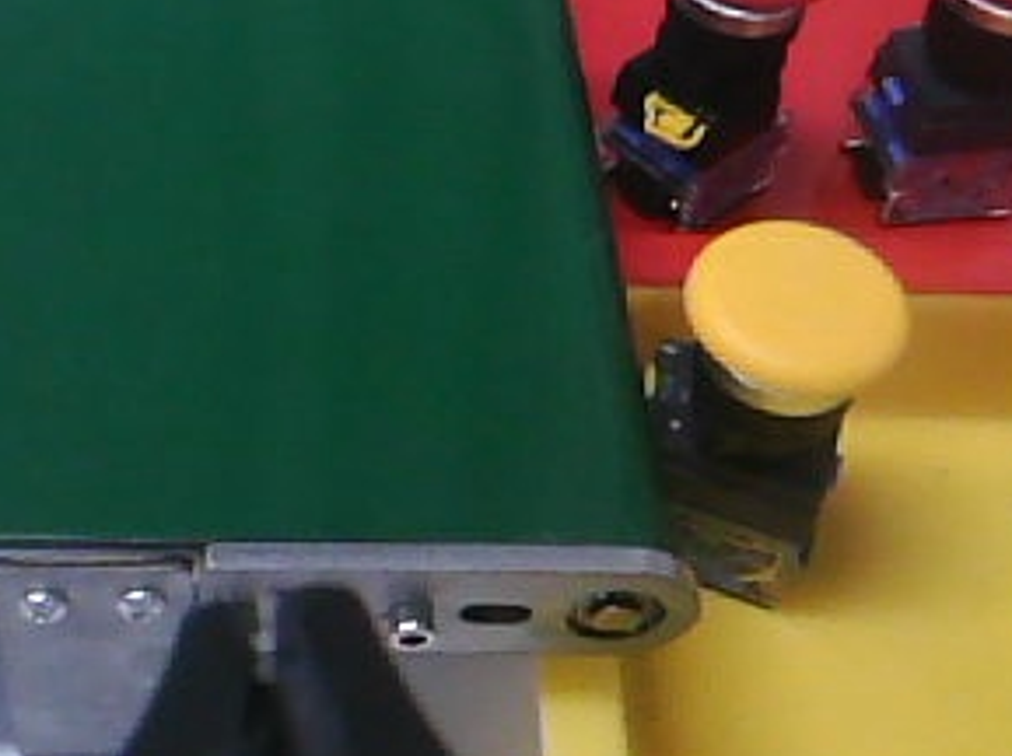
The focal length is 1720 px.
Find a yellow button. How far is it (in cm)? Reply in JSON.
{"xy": [793, 302], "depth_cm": 29.7}
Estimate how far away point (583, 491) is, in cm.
28.0
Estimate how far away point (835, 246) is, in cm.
30.5
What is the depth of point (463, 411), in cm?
28.9
